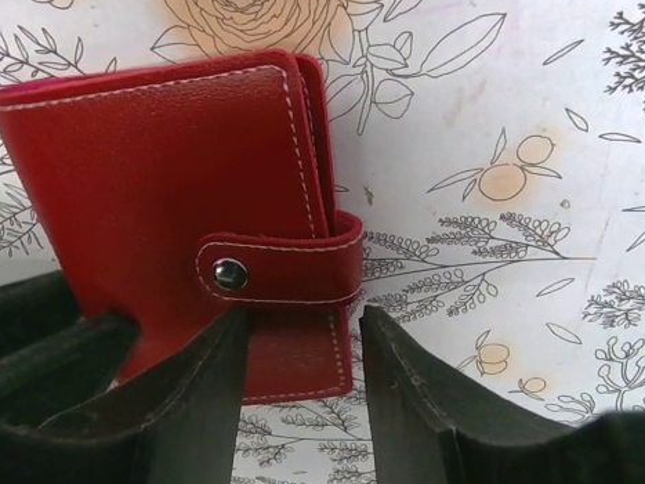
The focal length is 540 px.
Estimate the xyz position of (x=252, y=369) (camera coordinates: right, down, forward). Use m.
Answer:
(-0.021, 0.038, 0.161)

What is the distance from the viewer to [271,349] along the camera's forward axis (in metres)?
0.156

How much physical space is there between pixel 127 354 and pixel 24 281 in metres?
0.036

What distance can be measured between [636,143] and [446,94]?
0.048 meters

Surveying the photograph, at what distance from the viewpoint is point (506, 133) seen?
0.132 m

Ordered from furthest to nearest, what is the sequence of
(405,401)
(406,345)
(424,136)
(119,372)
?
(119,372), (424,136), (406,345), (405,401)

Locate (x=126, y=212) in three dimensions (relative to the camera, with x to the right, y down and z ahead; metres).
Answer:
(-0.049, -0.007, 0.133)

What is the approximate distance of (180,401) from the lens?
8.2 centimetres

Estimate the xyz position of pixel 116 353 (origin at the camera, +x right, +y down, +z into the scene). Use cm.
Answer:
(-5.6, 3.0, 14.6)

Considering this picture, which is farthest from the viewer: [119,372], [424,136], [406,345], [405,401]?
[119,372]

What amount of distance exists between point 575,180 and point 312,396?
0.097 m

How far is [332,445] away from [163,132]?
5.28 inches

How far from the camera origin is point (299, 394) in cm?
16.7

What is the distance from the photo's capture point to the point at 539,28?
0.119 m

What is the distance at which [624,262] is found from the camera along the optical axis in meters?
0.150

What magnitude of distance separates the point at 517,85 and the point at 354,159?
1.64 inches

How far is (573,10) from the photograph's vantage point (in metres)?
0.117

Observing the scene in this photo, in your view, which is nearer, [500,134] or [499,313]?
[500,134]

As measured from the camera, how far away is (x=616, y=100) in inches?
4.98

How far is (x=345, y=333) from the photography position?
15.4 cm

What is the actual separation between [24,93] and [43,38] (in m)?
0.016

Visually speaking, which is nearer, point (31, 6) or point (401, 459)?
point (401, 459)

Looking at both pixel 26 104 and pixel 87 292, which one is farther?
pixel 87 292
